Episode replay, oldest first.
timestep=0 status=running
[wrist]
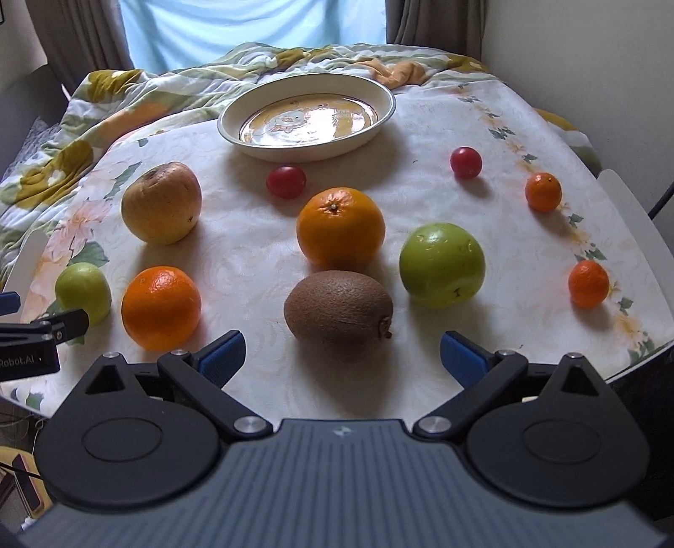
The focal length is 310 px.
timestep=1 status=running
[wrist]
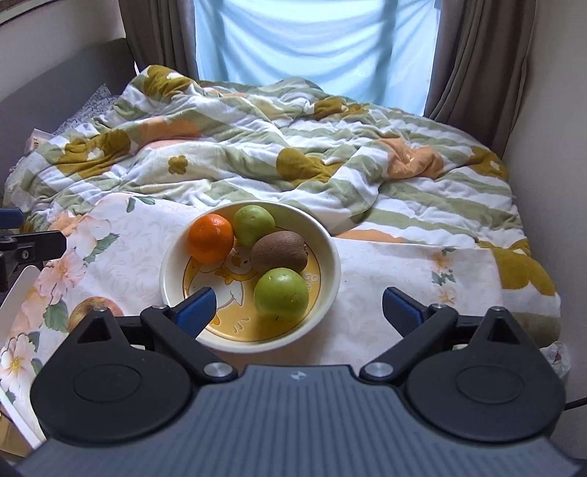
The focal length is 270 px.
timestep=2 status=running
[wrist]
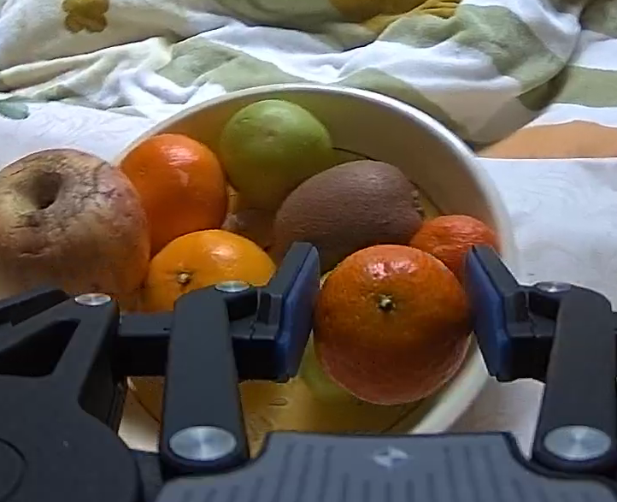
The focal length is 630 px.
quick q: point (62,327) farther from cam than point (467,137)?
No
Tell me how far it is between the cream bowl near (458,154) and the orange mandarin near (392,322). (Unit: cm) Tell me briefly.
About 16.2 cm apart.
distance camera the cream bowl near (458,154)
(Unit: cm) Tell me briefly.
26.6 cm, roughly.
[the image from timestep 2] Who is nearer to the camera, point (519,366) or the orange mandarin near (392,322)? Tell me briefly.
Point (519,366).
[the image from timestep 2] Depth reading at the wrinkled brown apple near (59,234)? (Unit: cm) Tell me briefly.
Estimated at 20.5 cm.
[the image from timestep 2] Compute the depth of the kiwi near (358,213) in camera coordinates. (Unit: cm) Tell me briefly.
24.6 cm from the camera.
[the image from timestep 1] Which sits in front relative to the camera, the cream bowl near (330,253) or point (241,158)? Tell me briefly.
The cream bowl near (330,253) is the nearer one.
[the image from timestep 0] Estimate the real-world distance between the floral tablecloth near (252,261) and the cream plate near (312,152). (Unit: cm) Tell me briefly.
It comes to 10.9 cm.
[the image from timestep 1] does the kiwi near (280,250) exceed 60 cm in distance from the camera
No
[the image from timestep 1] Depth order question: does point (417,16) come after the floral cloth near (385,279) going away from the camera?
Yes
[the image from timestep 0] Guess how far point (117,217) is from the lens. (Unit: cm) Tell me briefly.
Approximately 26.8 cm.
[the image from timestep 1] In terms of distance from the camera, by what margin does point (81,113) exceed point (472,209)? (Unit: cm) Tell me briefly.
27.0 cm more distance.
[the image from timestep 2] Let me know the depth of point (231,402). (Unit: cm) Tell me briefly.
7.3 cm.
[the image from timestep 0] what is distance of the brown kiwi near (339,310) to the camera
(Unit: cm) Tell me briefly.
That's 15.5 cm.
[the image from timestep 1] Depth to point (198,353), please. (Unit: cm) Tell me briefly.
I'd say 6.3 cm.
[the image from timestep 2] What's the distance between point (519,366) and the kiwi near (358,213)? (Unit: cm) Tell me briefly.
Straight line: 15.2 cm.
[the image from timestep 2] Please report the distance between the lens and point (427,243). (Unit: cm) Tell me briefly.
Roughly 23.1 cm.
